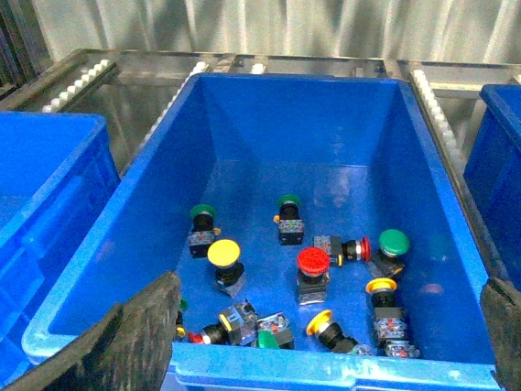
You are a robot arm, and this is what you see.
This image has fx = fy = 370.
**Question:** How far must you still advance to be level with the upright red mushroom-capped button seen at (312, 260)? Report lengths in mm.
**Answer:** 268 millimetres

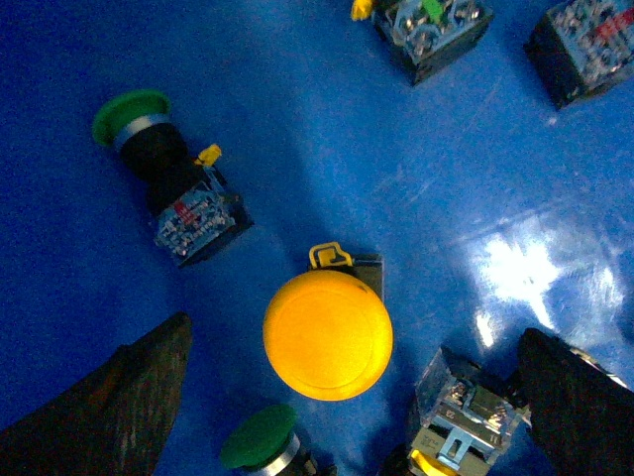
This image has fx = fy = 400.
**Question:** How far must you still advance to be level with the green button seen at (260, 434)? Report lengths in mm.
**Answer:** 30 millimetres

